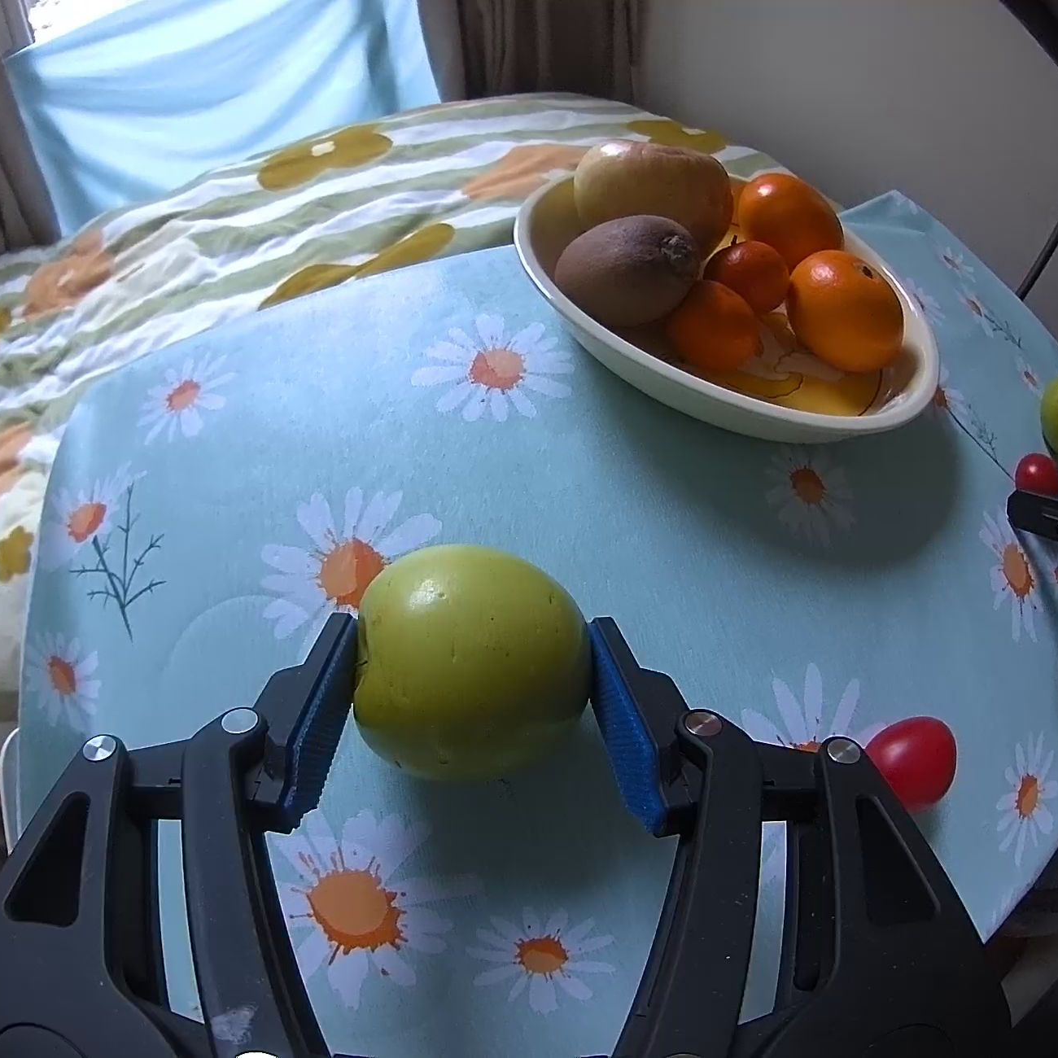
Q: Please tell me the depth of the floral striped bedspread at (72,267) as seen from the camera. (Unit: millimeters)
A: 699mm.
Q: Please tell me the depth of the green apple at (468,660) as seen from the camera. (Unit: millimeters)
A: 93mm.
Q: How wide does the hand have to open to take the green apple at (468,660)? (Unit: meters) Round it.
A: 0.05m.
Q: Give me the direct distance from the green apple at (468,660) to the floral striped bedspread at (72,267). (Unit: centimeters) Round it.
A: 114cm.
